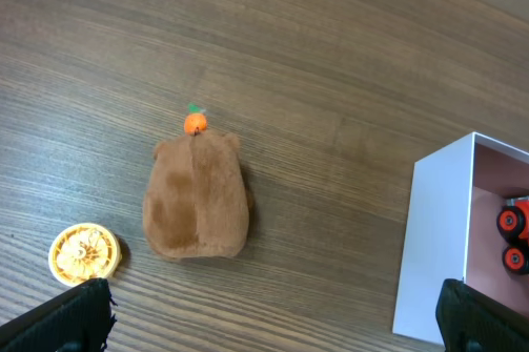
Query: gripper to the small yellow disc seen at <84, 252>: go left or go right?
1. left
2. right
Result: 1
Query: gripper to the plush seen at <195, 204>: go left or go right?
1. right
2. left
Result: 2
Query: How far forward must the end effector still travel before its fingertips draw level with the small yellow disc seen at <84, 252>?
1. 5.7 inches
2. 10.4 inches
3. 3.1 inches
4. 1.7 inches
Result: 1
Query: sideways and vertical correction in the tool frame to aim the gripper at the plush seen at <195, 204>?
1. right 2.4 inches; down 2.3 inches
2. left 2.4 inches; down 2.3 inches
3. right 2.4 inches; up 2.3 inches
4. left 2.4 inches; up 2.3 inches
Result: 2
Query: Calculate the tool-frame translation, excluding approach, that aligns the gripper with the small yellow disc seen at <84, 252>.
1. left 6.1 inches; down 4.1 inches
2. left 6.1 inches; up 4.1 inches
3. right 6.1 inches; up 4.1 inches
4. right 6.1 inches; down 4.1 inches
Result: 1
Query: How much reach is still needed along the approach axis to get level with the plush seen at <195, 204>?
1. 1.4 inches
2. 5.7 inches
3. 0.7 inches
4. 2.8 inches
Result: 2
